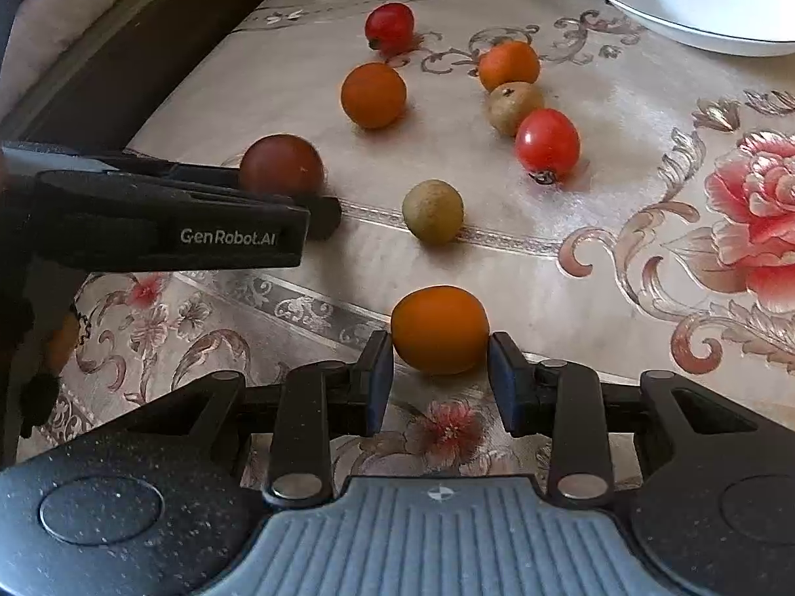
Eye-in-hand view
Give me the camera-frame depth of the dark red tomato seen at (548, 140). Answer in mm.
196 millimetres.
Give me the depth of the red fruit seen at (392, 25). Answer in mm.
282 millimetres.
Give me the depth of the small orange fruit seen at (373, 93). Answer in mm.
242 millimetres.
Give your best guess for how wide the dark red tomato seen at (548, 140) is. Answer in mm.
29 millimetres.
